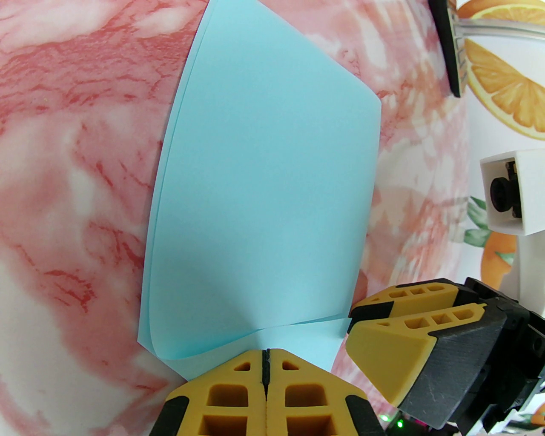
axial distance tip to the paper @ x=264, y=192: 0.7in.
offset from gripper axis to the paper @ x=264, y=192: Right 0.2in / up 2.0in.
